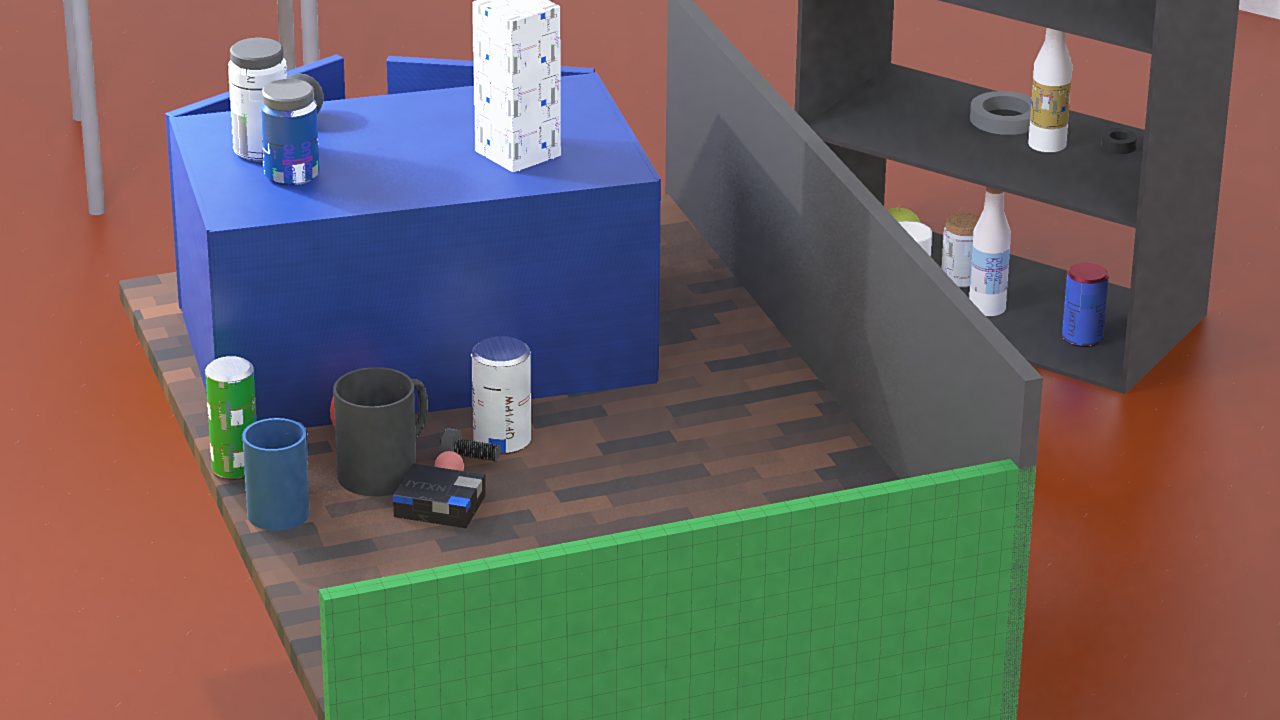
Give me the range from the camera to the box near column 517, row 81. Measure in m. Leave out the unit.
3.78
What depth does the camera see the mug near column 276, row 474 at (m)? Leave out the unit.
3.63
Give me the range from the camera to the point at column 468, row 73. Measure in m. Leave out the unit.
4.09
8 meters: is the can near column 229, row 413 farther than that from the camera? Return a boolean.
False
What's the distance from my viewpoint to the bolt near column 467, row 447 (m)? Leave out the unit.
3.77
